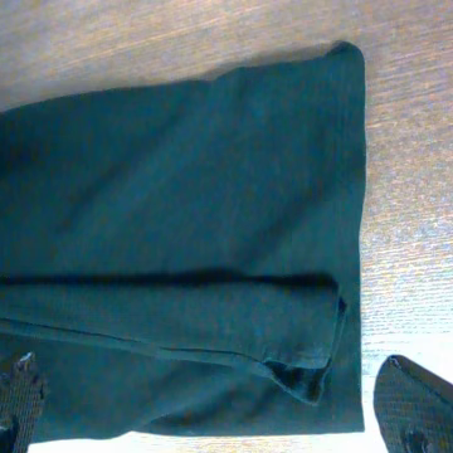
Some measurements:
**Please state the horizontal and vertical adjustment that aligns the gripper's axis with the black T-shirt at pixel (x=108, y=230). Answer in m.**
The gripper should go 0.079 meters to the left and 0.066 meters down.

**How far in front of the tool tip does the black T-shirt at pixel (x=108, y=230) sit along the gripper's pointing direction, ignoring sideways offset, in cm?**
21.9 centimeters ahead.

